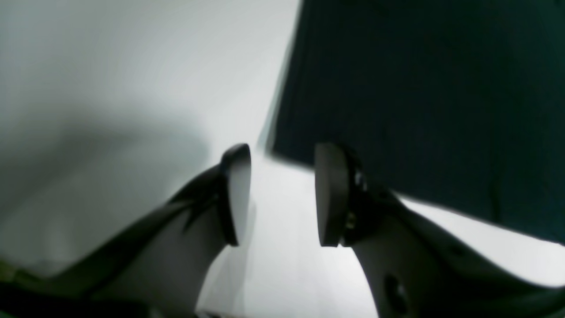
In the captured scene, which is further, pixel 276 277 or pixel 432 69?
pixel 432 69

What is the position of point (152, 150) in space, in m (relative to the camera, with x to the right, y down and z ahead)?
(-0.090, -0.008, 0.161)

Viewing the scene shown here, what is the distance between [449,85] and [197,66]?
23.2 cm

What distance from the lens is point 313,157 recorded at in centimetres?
18.4

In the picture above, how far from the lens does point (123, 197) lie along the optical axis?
0.15 meters

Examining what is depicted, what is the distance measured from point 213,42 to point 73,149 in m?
0.12

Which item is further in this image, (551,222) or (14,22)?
(551,222)

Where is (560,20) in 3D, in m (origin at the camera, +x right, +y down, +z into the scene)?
(0.353, -0.183, 0.299)

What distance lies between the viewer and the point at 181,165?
0.16 m

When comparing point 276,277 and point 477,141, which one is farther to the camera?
point 477,141

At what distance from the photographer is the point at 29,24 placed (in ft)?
0.52

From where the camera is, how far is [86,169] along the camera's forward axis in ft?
0.49

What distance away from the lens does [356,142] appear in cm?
19.8

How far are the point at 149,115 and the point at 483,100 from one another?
0.998 feet

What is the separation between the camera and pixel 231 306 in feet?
0.50

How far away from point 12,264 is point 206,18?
202 mm

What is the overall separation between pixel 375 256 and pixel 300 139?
0.12m

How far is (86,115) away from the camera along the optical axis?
156mm

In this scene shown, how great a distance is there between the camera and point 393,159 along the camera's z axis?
0.666 ft

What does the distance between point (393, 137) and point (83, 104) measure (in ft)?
0.76

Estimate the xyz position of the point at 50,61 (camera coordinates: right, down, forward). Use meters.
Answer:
(-0.158, -0.067, 0.157)
